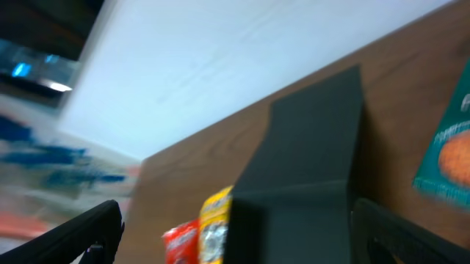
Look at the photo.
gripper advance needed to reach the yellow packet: 316mm
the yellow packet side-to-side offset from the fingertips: left 37mm
